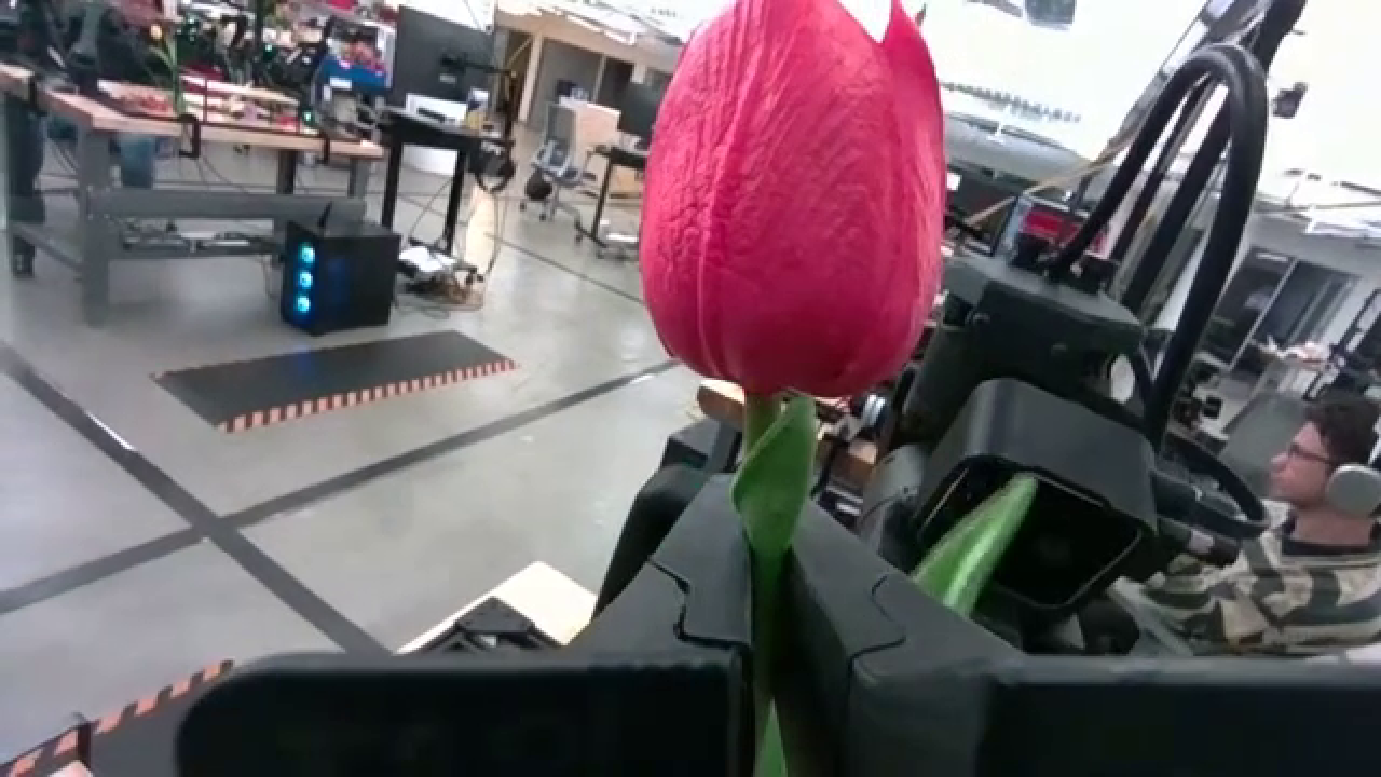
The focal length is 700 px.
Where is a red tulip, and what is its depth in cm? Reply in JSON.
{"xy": [788, 195], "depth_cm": 7.7}
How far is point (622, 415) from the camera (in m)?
3.62
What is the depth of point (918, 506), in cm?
20.0
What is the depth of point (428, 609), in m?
2.00
